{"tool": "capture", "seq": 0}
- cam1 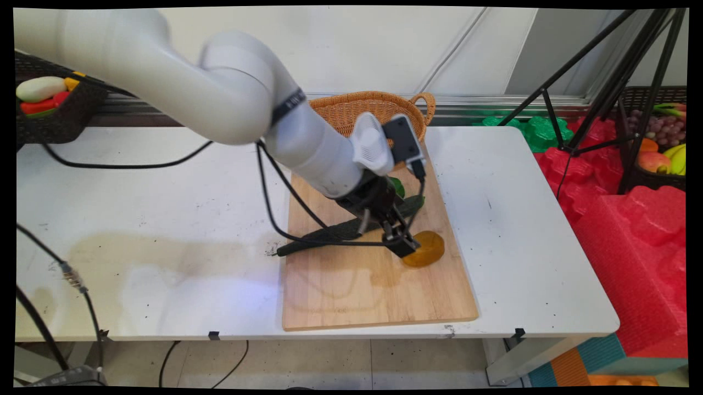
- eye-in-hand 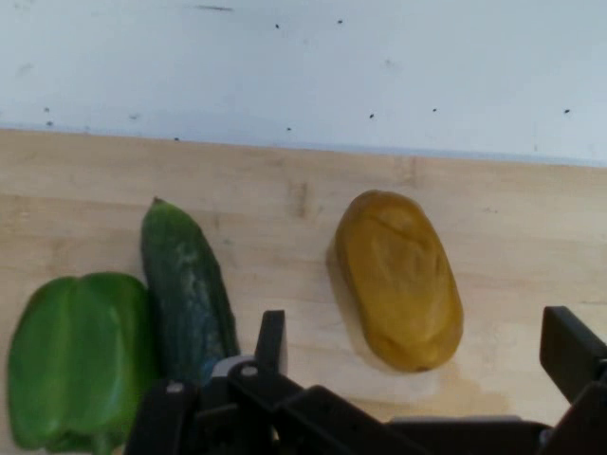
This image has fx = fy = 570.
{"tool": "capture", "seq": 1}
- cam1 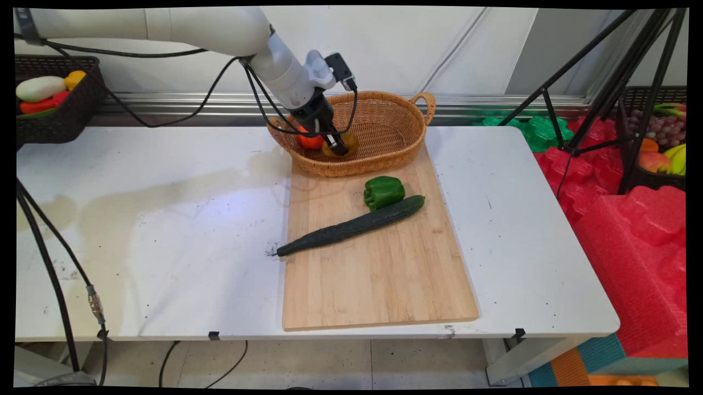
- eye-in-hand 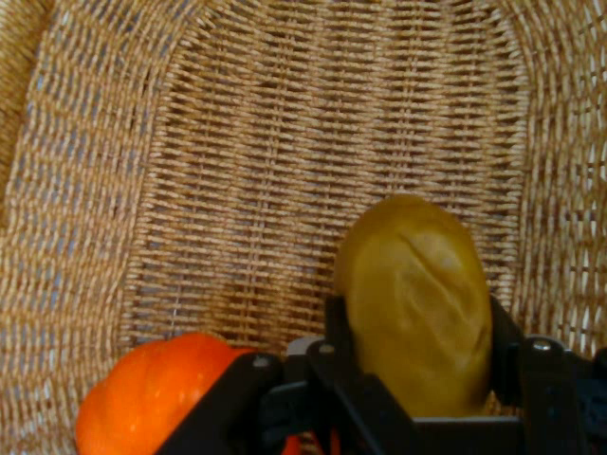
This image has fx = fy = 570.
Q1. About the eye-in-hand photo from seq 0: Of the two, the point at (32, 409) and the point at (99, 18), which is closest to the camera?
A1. the point at (32, 409)

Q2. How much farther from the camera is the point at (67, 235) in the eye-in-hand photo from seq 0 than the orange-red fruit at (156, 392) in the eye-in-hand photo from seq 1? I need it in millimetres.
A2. 151 millimeters

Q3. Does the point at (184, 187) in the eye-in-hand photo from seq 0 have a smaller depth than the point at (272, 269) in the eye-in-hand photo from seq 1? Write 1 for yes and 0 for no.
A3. 0

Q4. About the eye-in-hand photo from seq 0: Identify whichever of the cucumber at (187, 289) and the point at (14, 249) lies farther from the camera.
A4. the point at (14, 249)

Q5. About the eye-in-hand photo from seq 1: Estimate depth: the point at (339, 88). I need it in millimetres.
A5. roughly 285 millimeters

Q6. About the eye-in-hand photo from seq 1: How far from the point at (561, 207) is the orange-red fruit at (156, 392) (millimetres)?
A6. roughly 175 millimeters

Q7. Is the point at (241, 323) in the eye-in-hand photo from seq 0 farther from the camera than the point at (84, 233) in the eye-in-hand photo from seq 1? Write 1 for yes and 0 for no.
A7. 1

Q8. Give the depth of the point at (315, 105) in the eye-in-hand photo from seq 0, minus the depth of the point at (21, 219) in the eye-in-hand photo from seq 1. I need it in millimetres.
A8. 124 millimeters

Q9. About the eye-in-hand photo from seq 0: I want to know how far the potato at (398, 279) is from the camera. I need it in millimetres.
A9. roughly 260 millimeters

